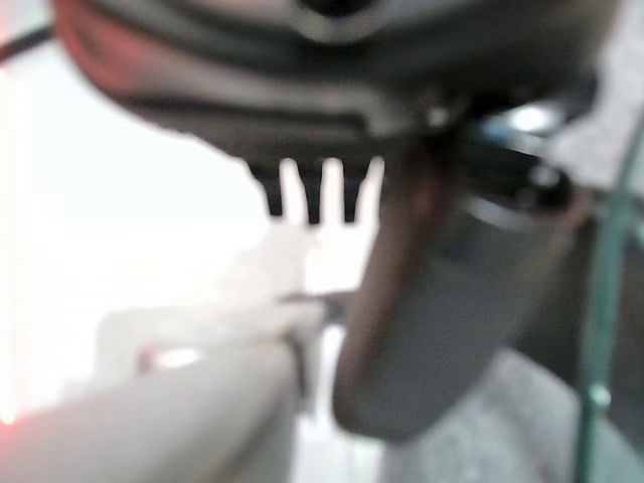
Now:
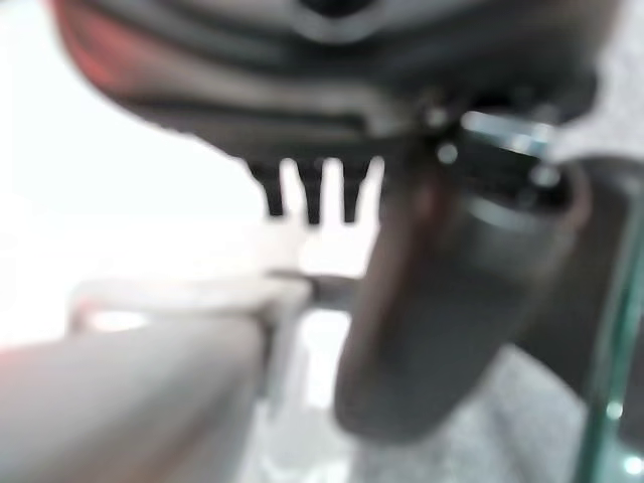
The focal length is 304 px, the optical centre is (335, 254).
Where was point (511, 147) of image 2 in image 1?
on the gripper
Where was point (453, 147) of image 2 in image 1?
on the gripper
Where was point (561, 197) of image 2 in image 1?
on the gripper
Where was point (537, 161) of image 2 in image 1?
on the gripper
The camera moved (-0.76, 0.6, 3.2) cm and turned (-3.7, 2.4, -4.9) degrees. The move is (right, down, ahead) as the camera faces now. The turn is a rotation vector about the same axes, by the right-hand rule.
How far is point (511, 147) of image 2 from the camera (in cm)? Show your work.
In image 1: it moves with the camera, so can't triangulate
Depth by eye ~ 4.8 cm
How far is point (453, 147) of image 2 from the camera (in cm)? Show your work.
In image 1: it moves with the camera, so can't triangulate
Depth by eye ~ 5.2 cm
